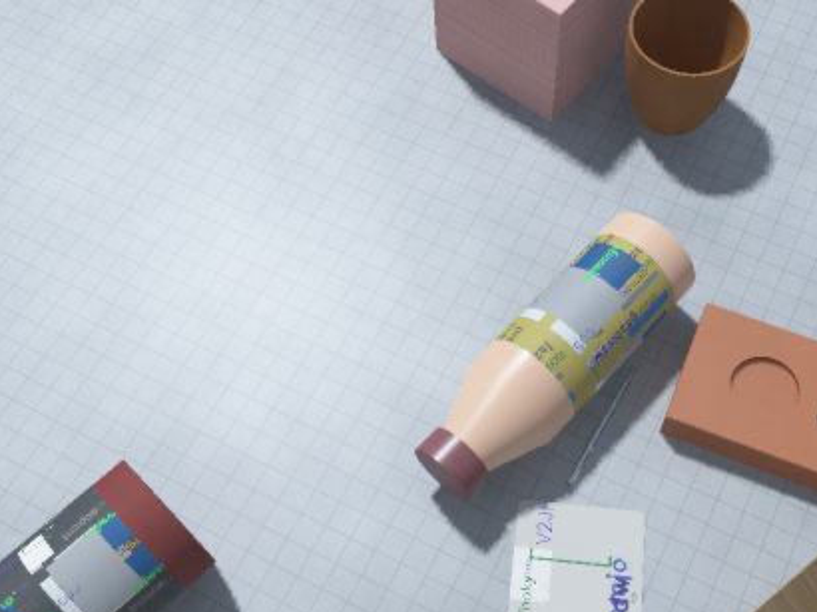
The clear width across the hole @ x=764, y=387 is 30 mm.
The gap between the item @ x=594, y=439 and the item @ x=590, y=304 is 9 mm.
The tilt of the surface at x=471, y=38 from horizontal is 90 deg.
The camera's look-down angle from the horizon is 61 deg.
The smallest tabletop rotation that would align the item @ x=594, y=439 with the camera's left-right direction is 58 deg.
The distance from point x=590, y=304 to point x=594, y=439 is 62 mm.
